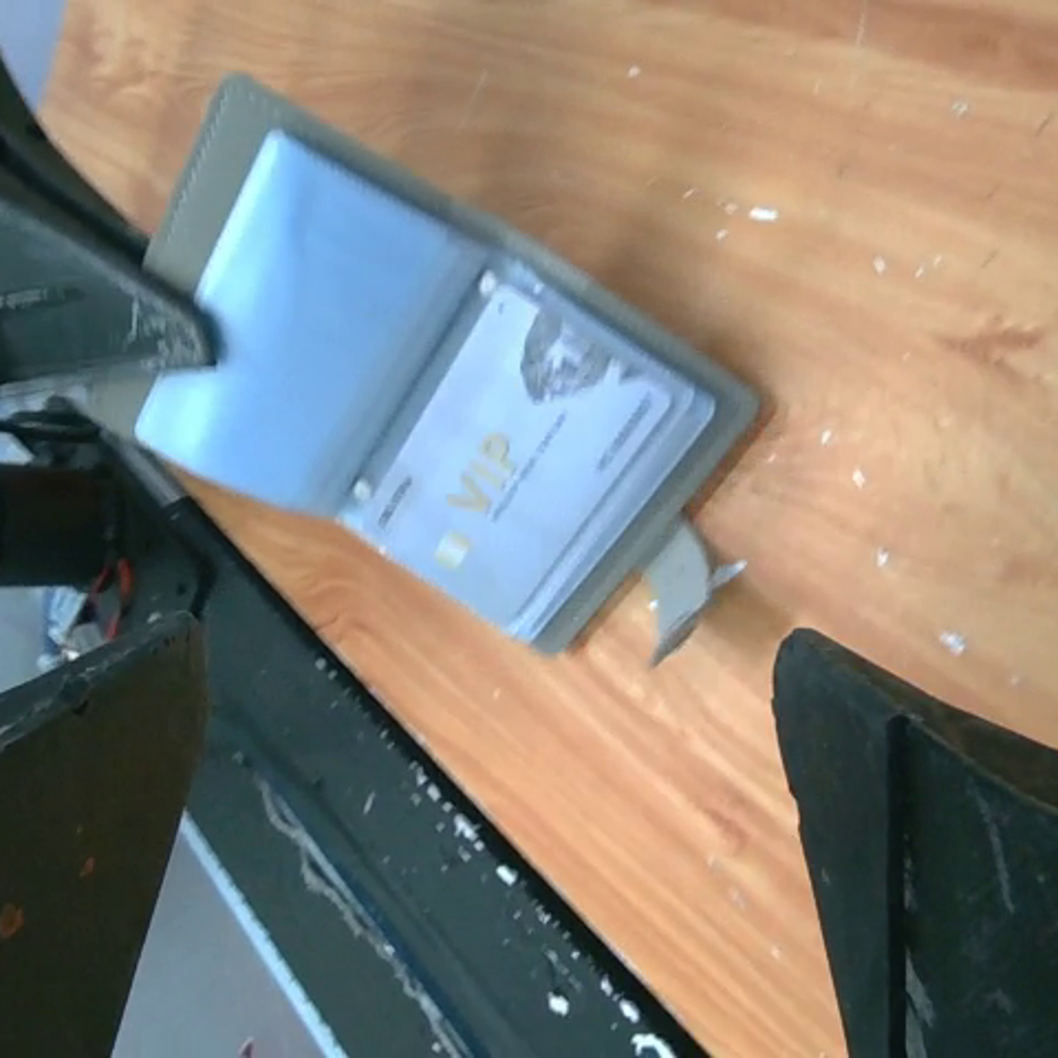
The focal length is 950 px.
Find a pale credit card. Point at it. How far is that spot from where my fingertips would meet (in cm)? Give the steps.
Where the fingertips would meet: at (488, 638), depth ≈ 14.9 cm
Pale credit card: at (545, 413), depth ≈ 24.7 cm
Ahead = object depth − fingertip depth = 24.7 − 14.9 = 9.8 cm
Right of the fingertips ≈ 1.1 cm
Down from the fingertips ≈ -4.7 cm
Distance = √(ahead² + right² + down²) = √(9.8² + 1.1² + (-4.7)²) = 10.9 cm
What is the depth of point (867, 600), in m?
0.24
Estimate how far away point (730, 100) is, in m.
0.27
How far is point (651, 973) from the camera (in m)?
0.28
